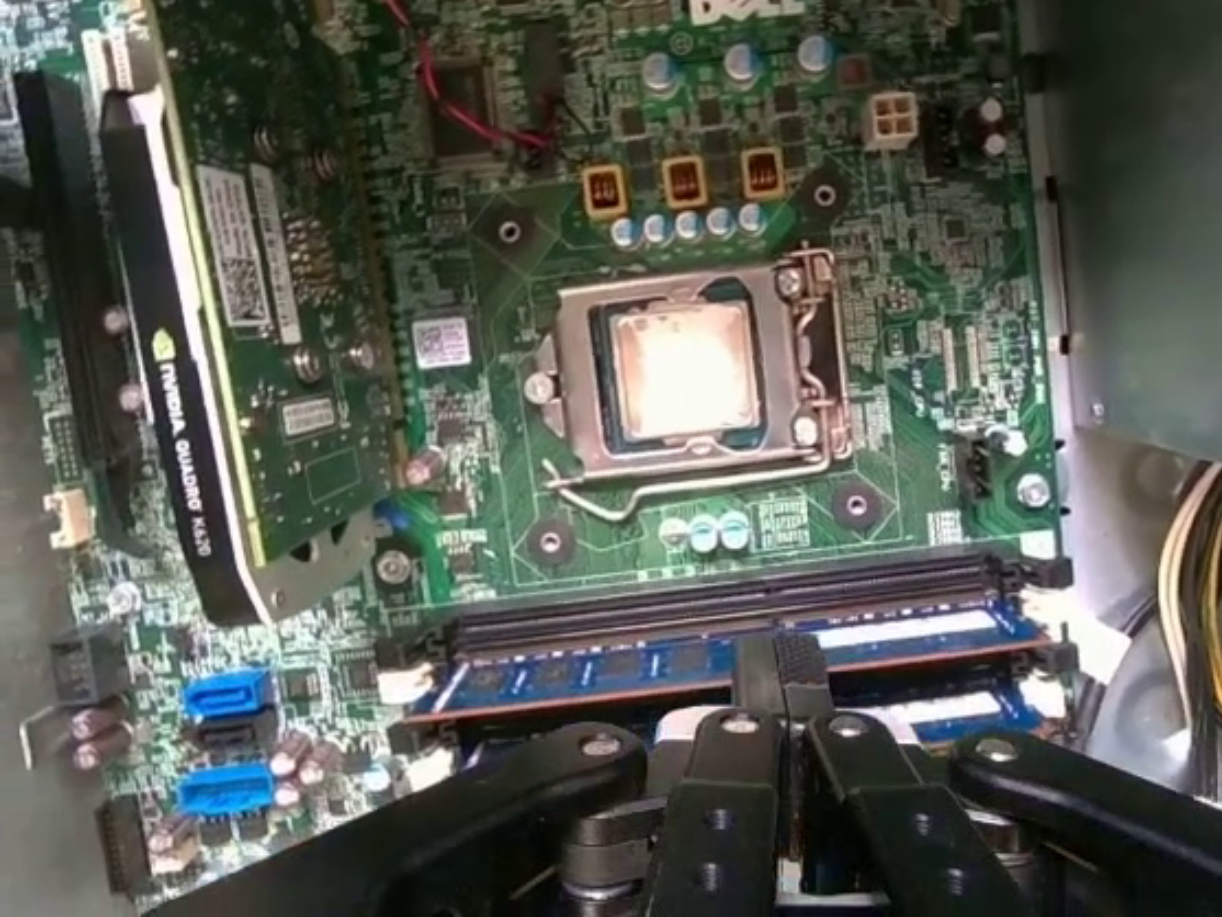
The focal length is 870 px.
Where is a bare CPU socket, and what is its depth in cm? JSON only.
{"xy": [685, 369], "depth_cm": 20.4}
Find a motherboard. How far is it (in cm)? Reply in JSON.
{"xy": [922, 303], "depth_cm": 20.8}
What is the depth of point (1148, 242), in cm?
17.6
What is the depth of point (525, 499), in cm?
21.1
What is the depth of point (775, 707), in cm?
13.5
